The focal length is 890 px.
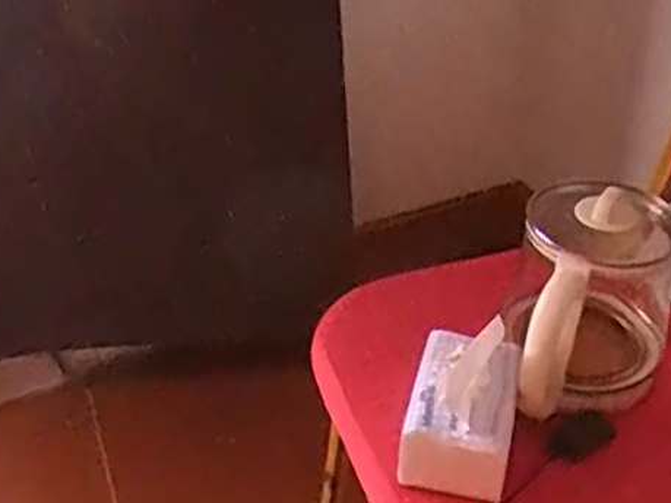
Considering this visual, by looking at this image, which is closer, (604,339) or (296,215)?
(604,339)

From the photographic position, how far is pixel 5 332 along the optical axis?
1.422 meters

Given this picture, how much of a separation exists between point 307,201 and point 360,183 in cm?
10.8

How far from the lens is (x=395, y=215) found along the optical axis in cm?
154.9

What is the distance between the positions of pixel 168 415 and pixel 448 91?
2.558 feet

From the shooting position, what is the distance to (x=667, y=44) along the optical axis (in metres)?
1.358

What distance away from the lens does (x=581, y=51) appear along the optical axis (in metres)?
1.413

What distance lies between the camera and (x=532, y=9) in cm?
134.5

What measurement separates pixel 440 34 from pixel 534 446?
74.6cm

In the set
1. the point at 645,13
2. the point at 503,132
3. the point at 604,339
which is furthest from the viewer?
the point at 503,132

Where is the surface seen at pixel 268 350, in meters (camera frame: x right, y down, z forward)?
(-0.122, 0.179, 1.606)

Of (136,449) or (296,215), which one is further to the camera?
(136,449)

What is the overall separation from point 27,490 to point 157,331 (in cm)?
39.1

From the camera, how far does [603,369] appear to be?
0.856 m

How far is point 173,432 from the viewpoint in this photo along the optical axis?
1.668 metres

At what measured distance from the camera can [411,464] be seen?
2.525ft

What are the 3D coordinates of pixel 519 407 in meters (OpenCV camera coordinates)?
(0.166, 0.140, 0.805)

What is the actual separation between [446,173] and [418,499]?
84.0 centimetres

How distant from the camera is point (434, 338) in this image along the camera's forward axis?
2.775 ft

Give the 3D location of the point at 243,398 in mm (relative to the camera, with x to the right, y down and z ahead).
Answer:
(-173, 277, 1665)

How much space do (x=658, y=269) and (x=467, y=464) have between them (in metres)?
0.244

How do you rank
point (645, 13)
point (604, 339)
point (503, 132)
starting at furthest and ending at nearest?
point (503, 132) > point (645, 13) > point (604, 339)
